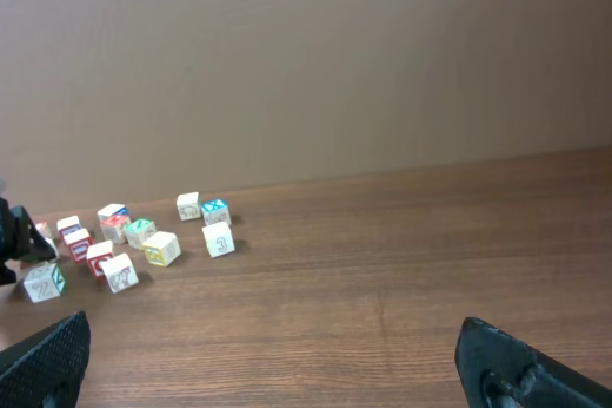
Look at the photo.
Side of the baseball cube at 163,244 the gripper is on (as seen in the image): right
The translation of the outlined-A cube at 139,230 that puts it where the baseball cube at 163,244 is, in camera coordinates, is 4 centimeters right, 1 centimeter down and 4 centimeters back.
